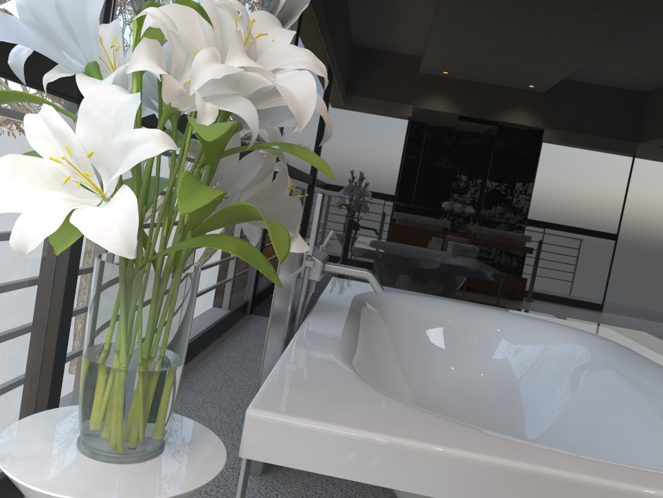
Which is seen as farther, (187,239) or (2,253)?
(2,253)

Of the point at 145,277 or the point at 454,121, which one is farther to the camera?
the point at 454,121

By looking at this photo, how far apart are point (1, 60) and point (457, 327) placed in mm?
2100

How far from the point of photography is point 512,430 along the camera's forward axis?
2.48m

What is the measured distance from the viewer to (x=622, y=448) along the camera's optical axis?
195 cm

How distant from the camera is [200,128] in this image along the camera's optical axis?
2.08 ft

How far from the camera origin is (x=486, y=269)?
13.3 feet

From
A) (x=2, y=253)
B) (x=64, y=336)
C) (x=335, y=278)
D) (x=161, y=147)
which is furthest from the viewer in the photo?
(x=335, y=278)

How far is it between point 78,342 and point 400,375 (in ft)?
46.3

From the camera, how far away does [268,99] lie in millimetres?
779

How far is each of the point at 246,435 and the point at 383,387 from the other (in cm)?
138

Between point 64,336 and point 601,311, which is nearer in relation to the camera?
point 64,336

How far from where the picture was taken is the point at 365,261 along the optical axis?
411cm

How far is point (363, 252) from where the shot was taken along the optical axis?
13.5 ft

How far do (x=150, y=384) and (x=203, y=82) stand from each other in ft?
1.30

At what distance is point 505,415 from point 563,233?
183 cm

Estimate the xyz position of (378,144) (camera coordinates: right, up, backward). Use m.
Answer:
(0.31, 0.70, -4.05)

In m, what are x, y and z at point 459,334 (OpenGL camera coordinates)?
(0.57, -0.38, -2.72)

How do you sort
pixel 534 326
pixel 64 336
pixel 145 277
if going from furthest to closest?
pixel 534 326, pixel 64 336, pixel 145 277

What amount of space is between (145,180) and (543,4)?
12.6 feet

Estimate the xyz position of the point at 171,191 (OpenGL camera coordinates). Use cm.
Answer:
(-22, 8, -85)

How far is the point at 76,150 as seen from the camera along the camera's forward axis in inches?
26.5

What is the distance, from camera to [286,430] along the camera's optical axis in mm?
1007
